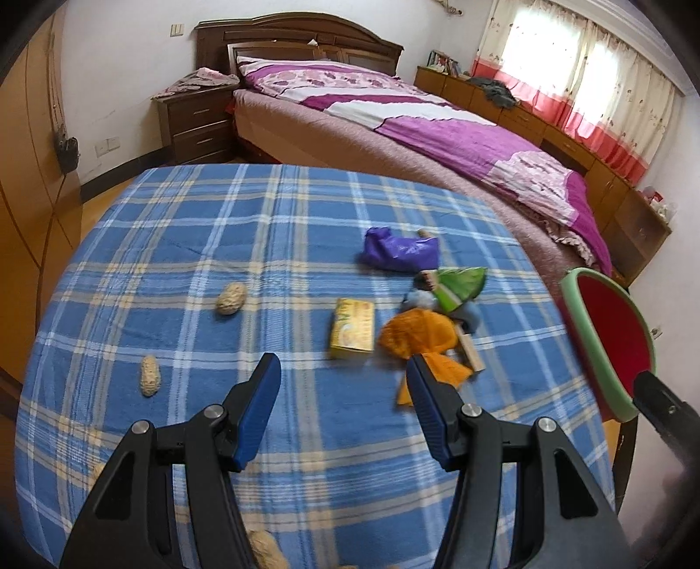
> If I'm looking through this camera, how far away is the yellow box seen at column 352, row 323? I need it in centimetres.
18.0
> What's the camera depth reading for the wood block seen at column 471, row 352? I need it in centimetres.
18.8
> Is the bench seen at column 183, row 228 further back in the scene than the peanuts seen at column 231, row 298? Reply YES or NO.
YES
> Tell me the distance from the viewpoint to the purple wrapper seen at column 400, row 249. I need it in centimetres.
23.3
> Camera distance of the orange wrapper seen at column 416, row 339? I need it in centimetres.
17.6
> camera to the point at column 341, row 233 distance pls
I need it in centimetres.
26.6
